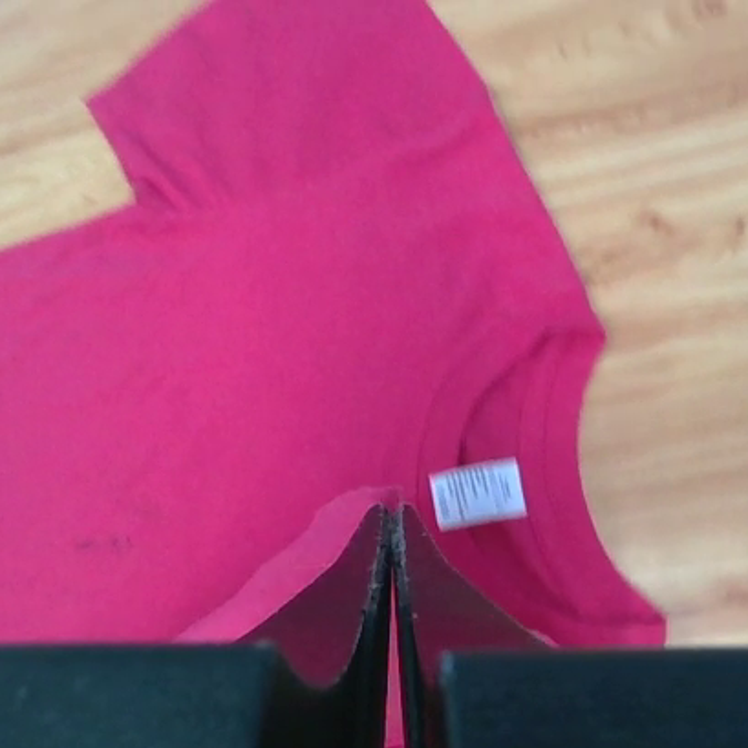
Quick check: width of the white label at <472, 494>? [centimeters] 2.7 cm.
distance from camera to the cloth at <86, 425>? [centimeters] 38.7 cm.
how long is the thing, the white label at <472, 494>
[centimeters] 4.0 cm.
